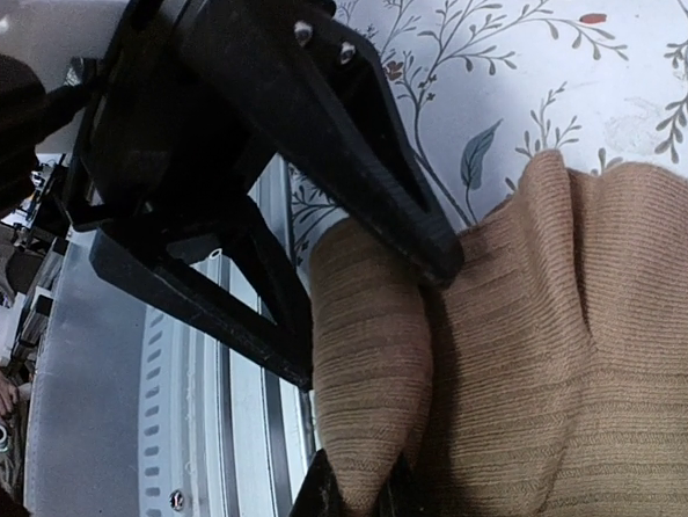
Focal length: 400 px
Query: hey which is further back, the spot at pixel <417, 276> or the spot at pixel <546, 514>
[1] the spot at pixel <417, 276>
[2] the spot at pixel <546, 514>
Result: [1] the spot at pixel <417, 276>
Query: Depth estimate for the spot at pixel <631, 225>, please.
[1] 7.0 cm
[2] 14.2 cm
Result: [1] 7.0 cm
Query: The spot at pixel <631, 225> is how far from the spot at pixel <652, 416>?
[1] 4.1 cm
[2] 6.4 cm
Result: [1] 4.1 cm
Query: Find the depth of the spot at pixel <564, 304>.
[1] 77.7 cm
[2] 35.6 cm
[3] 7.5 cm
[4] 16.3 cm
Result: [3] 7.5 cm
